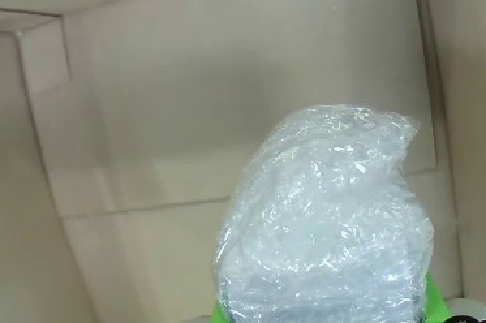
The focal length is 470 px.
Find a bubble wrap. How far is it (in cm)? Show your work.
Position in the image: (322, 261)
Edge pixels: (215, 272), (425, 272)
Apparent size = 425 − 215 = 210 px
Real size ≈ 5.1 cm
Distance = focal length × real size ÷ apparent size = 470 × 5.1 ÷ 210 = 11.4 cm
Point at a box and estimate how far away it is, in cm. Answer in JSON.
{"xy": [119, 65], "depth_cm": 25.8}
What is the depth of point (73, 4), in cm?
23.4
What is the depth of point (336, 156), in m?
0.122
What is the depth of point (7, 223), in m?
0.231
